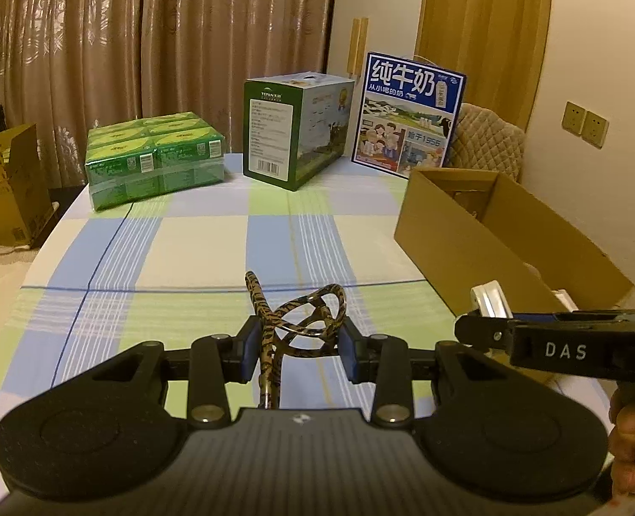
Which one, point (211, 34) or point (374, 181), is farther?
point (211, 34)

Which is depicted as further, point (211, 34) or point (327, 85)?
point (211, 34)

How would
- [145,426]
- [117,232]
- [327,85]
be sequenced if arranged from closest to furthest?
[145,426]
[117,232]
[327,85]

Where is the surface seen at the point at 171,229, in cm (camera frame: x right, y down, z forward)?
(-22.9, -4.3, 45.9)

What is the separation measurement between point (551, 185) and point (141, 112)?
67.69 inches

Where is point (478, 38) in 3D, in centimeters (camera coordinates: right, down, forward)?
(45.4, -59.0, 62.7)

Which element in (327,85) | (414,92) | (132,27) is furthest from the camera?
(132,27)

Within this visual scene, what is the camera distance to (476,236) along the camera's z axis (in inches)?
13.11

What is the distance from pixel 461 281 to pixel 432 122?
0.418 m

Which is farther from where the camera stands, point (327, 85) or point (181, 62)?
point (181, 62)

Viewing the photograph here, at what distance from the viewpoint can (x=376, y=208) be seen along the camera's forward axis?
592 mm

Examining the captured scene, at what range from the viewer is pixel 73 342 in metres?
0.272

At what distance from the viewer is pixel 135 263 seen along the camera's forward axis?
389 millimetres

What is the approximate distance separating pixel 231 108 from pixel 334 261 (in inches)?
47.91

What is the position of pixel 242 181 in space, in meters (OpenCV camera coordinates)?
(-0.152, -0.155, 0.613)

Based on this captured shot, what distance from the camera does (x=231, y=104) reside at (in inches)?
52.25

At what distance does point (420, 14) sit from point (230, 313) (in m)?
0.788

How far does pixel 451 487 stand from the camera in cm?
4.0

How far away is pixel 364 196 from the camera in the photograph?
0.624 m

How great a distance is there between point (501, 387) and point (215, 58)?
1571 millimetres

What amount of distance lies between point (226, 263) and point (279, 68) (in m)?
1.238

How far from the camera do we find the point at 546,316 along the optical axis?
0.176m

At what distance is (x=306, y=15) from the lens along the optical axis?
1.178 m
